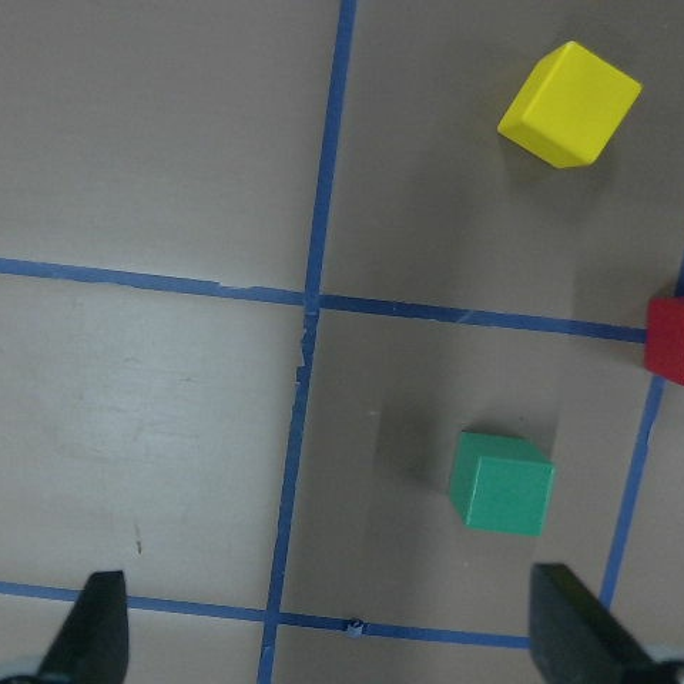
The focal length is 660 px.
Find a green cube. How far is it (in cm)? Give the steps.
Pixel: (500, 488)
Endpoints: (451, 477), (550, 491)
Size in the image = √((550 - 451)² + (491 - 477)²) = 100 px
Actual size ≈ 6.4 cm
Depth = focal length × actual size / size in the image = 660 × 6.4 / 100 = 42.2 cm
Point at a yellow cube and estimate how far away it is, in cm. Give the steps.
Pixel: (573, 100)
Endpoints: (527, 81), (611, 134)
Size in the image = √((611 - 527)² + (134 - 81)²) = 99 px
Actual size ≈ 5.7 cm
Depth = focal length × actual size / size in the image = 660 × 5.7 / 99 = 38.0 cm
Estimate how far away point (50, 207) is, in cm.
43.2
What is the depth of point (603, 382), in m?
0.45
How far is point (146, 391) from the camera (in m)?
0.46
